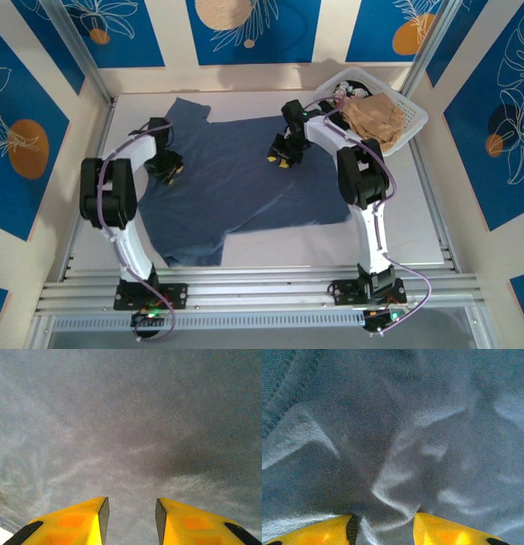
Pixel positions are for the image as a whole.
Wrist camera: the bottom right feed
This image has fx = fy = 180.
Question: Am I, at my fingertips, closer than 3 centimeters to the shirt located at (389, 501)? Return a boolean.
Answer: true

